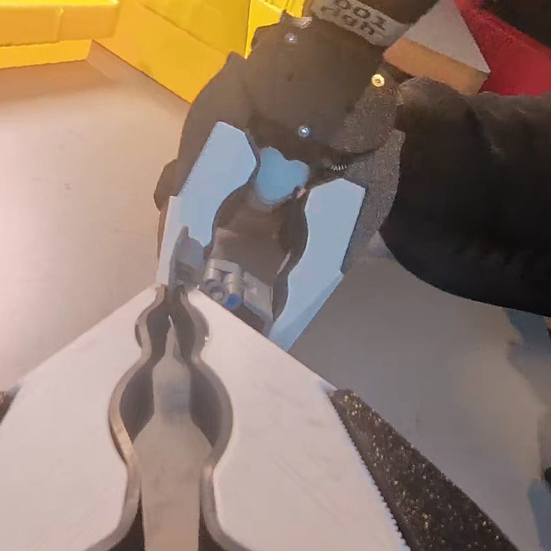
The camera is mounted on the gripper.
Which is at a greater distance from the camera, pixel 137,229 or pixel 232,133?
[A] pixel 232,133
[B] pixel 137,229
[B]

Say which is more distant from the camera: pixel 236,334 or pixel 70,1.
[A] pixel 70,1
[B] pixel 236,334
[A]

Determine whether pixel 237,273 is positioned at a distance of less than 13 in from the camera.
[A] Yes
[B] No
[A]

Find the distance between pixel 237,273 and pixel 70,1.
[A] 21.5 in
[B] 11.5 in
[B]

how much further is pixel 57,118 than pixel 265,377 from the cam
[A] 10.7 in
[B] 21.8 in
[A]

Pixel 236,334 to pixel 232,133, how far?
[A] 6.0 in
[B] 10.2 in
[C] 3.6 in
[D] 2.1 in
[A]

